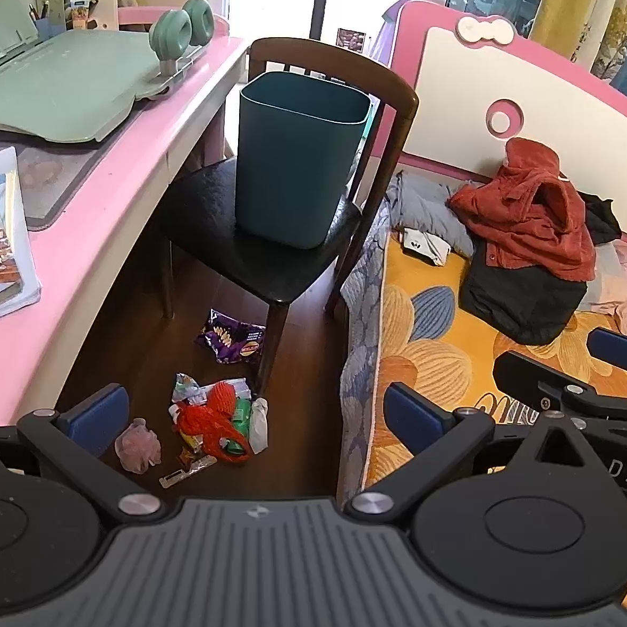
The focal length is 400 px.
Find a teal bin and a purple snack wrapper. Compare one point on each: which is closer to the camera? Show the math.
Teal bin: pixel (301, 126), depth ≈ 58.5 cm
Purple snack wrapper: pixel (232, 339), depth ≈ 114.2 cm
Compare the depths: 58.5 < 114.2
Closer: teal bin
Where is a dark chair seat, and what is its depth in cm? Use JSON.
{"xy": [197, 207], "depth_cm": 85.7}
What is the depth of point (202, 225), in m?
0.822
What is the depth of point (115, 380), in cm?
105.0
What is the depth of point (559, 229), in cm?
70.6
